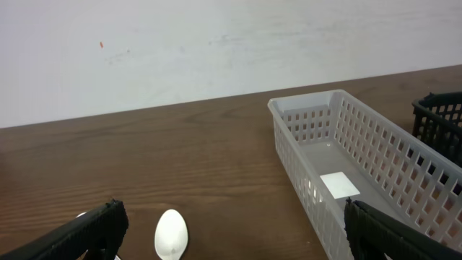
Would the part of the white basket located at (336, 137) be in the half of this photo touching the neighbouring image if the neighbour went on the right?
Answer: yes
Moving the black basket located at (437, 130) away from the photo's centre by pushing: which side is the pusher on, left or right?
Answer: left
